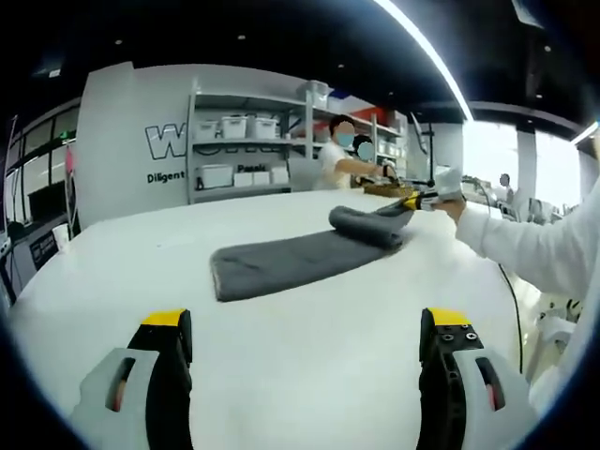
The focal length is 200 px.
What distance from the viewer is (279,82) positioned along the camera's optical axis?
264.7 centimetres

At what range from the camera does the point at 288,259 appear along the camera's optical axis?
13.47 inches

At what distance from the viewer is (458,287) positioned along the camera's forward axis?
237 mm

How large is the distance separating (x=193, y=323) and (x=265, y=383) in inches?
4.52

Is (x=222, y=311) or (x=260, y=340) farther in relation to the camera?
(x=222, y=311)

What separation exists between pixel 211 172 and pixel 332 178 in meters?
1.446

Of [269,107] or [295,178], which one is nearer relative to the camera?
[295,178]

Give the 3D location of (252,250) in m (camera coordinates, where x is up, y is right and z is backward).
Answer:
(-0.050, -0.099, -0.373)

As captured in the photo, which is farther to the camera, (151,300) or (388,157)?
(388,157)

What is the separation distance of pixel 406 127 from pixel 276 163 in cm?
385.1

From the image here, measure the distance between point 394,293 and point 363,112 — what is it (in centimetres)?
480.7

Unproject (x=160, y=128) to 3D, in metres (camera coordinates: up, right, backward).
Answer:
(1.235, -1.846, -1.846)

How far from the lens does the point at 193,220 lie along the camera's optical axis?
0.632 meters

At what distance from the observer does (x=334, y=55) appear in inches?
87.40

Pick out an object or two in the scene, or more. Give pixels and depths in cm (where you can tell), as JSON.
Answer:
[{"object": "white sleeve", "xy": [534, 248]}, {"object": "grey towel", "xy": [291, 262], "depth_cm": 33.0}]

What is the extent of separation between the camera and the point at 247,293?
24.6cm

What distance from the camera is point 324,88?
8.154 feet

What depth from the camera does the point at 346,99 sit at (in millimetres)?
3621
